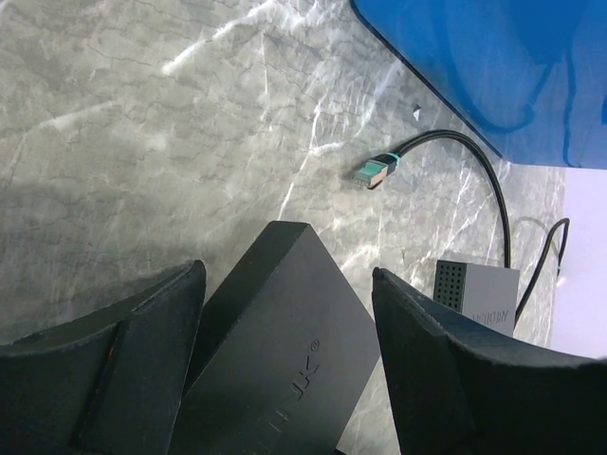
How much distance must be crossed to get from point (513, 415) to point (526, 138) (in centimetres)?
34.8

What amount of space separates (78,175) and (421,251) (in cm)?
24.4

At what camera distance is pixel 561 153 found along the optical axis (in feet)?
1.14

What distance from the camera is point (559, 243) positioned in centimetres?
69.3

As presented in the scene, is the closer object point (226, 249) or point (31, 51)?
point (31, 51)

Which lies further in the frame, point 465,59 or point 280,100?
point 465,59

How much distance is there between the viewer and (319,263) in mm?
167

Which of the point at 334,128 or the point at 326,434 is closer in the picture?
the point at 326,434

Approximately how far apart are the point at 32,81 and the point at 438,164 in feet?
0.91

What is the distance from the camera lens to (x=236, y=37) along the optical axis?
6.32 inches

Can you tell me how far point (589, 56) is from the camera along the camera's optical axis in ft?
0.64

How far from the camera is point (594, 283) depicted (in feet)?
2.23

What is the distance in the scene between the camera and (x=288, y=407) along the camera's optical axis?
160mm

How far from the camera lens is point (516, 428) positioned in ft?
0.18

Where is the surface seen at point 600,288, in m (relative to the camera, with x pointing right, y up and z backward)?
(0.548, -0.108, -0.674)

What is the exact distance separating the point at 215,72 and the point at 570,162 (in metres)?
0.37

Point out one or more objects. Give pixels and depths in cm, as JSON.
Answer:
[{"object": "small grey vented box", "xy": [477, 289], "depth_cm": 31.8}]

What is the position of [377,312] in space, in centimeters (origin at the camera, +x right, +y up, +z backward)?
(2.9, -3.1, -14.0)
